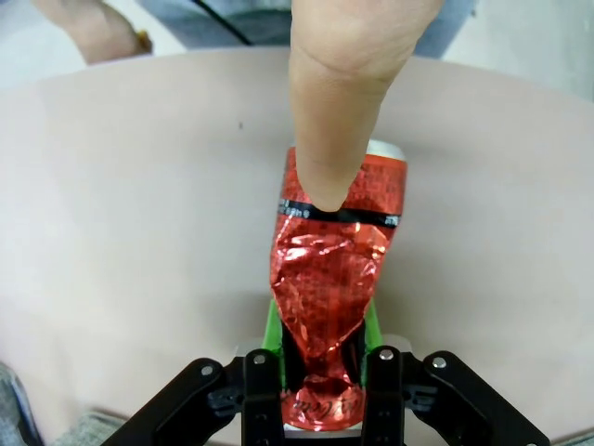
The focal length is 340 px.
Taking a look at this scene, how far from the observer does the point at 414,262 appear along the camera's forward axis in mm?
168

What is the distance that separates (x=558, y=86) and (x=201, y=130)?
52.09 inches

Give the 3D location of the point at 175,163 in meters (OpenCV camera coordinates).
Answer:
(-0.067, -0.037, 0.180)

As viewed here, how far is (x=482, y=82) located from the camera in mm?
154

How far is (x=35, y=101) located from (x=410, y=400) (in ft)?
0.984

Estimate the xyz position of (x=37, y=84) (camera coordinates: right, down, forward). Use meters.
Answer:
(-0.200, -0.113, 0.192)

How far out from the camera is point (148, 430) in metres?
0.084

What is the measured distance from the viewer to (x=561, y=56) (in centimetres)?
87.6

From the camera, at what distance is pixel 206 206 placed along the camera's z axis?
7.09 inches

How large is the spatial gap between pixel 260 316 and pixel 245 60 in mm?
140

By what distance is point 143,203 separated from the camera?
0.185 metres

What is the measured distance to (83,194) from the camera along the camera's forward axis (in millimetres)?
191

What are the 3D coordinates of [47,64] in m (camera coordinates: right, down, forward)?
(-1.135, -0.754, 1.125)

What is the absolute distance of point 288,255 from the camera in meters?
0.133

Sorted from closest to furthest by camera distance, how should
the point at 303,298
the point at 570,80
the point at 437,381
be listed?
the point at 437,381 → the point at 303,298 → the point at 570,80

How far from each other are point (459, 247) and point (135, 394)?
0.737 feet

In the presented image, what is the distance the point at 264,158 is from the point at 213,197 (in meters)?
0.034

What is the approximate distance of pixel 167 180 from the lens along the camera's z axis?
18.2cm

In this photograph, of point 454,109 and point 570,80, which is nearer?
point 454,109

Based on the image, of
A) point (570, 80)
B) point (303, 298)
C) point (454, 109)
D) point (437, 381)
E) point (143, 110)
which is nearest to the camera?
point (437, 381)

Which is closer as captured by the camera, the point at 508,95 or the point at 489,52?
the point at 508,95

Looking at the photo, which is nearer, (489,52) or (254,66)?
(254,66)

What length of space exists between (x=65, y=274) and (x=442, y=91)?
26.2 cm
